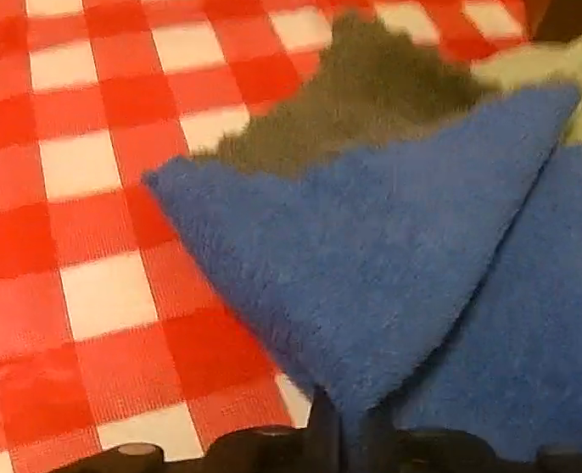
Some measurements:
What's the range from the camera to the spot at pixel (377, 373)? Approx. 0.149m.
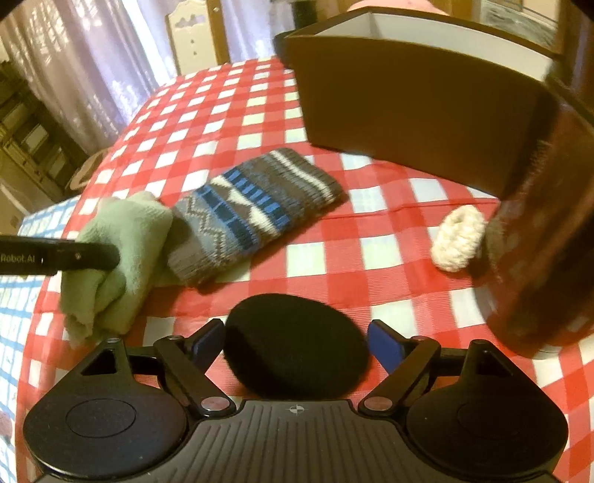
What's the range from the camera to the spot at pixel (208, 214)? Approx. 0.204m.
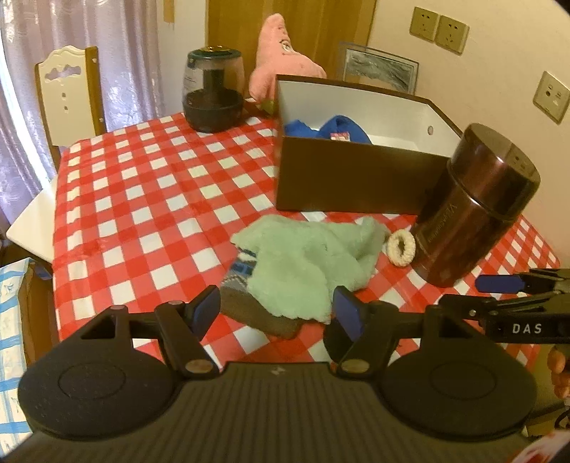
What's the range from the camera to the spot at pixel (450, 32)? Approx. 0.415m.
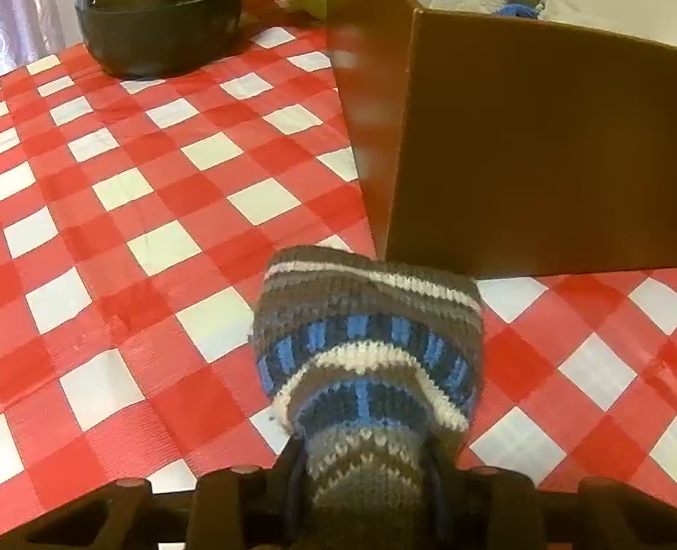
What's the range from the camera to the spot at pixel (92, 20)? Approx. 0.304m.
